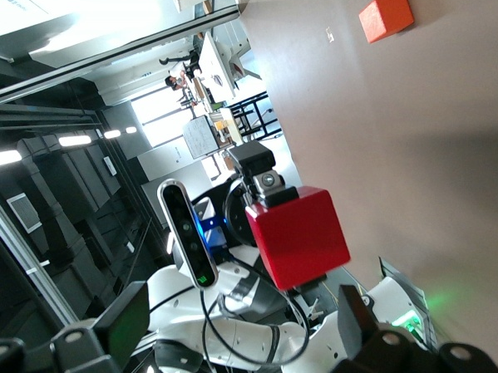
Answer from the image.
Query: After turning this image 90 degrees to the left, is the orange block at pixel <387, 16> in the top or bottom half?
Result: Top.
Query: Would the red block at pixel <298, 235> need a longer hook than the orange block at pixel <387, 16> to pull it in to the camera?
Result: No.
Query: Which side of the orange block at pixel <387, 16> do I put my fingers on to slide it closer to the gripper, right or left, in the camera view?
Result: Right.
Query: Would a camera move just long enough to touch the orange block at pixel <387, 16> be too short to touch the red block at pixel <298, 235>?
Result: No.
